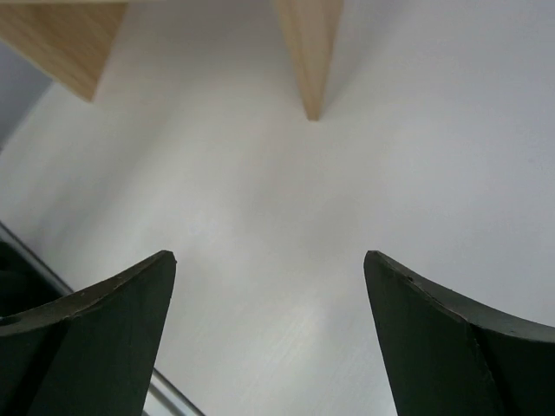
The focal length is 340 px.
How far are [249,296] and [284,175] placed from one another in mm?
158

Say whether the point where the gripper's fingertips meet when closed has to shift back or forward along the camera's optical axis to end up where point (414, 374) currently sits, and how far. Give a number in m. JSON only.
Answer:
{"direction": "back", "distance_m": 0.051}

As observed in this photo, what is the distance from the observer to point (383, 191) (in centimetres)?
40.3

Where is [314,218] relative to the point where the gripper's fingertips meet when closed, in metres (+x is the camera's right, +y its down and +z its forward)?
(0.049, -0.011, 0.267)

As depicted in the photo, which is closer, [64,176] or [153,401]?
[153,401]

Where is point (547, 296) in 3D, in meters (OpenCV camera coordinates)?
(0.272, 0.087, 0.338)

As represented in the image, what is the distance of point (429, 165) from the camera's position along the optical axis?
39.7 cm

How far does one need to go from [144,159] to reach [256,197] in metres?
0.19

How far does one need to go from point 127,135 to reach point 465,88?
47.1 cm

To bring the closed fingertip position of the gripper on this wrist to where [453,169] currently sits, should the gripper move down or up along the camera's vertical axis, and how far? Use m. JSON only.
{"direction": "up", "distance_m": 0.068}

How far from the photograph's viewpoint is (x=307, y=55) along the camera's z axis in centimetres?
36.7

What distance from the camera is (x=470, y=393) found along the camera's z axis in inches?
2.79

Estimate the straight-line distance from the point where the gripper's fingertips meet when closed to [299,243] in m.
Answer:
0.27

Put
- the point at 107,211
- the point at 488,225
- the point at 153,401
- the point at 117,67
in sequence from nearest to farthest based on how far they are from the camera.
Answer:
the point at 488,225, the point at 153,401, the point at 107,211, the point at 117,67

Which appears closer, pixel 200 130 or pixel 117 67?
pixel 200 130

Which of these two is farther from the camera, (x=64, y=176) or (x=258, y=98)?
(x=64, y=176)

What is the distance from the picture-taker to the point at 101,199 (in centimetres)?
50.1

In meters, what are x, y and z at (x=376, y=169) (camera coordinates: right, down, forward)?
(0.120, -0.050, 0.411)

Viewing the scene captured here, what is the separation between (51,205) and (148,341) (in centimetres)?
50.9

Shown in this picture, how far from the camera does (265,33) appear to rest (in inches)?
19.70

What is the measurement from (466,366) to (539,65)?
0.47 metres

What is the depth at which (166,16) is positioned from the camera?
1.828ft

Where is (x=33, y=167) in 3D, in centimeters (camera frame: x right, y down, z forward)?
(-39.9, -7.1, 55.0)

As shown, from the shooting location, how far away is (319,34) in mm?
400

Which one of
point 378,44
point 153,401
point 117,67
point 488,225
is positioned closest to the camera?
point 488,225

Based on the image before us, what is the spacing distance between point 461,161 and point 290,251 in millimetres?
226

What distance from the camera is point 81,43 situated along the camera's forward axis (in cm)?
53.4
